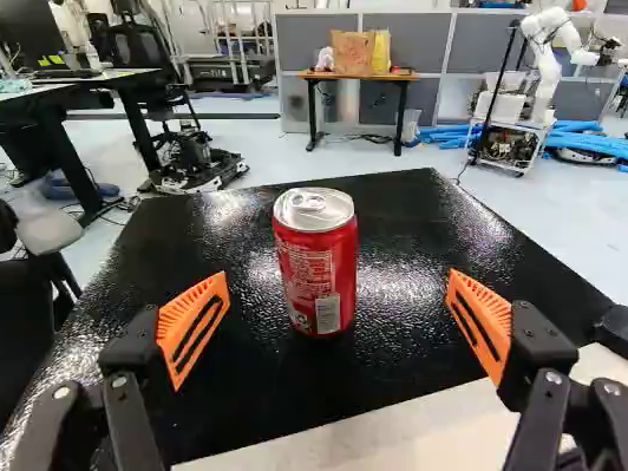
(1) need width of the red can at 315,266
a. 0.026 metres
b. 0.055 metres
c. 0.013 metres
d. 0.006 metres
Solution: b. 0.055 metres
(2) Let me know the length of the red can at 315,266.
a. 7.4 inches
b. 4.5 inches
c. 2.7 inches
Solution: b. 4.5 inches
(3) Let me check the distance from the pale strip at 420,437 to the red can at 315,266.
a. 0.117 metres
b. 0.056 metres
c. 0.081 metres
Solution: a. 0.117 metres
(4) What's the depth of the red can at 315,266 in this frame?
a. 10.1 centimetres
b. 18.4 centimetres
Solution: b. 18.4 centimetres
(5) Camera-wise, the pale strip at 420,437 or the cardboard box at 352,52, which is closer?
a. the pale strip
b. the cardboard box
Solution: a. the pale strip
